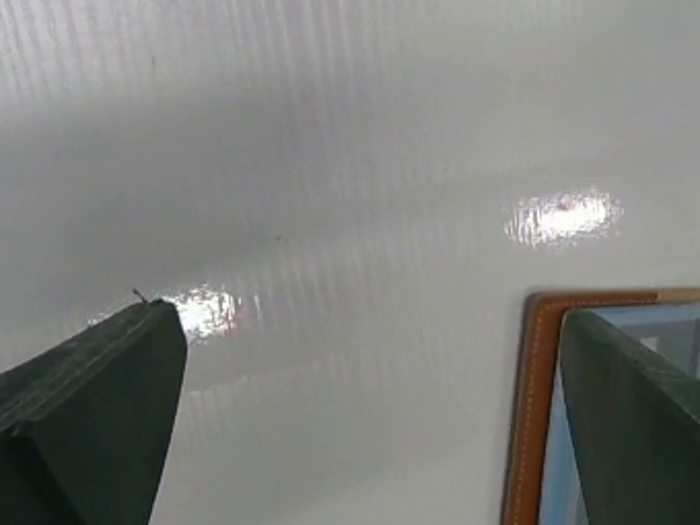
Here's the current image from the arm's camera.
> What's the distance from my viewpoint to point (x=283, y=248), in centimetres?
Looks like 24.5 centimetres.
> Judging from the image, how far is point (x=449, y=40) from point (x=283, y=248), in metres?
Just about 0.083 metres.
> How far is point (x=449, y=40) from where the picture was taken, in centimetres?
Depth: 24.8 centimetres.
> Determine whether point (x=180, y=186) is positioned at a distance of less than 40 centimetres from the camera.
Yes.
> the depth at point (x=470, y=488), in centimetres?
Close to 28.6 centimetres.
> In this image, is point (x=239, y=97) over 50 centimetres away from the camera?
No.
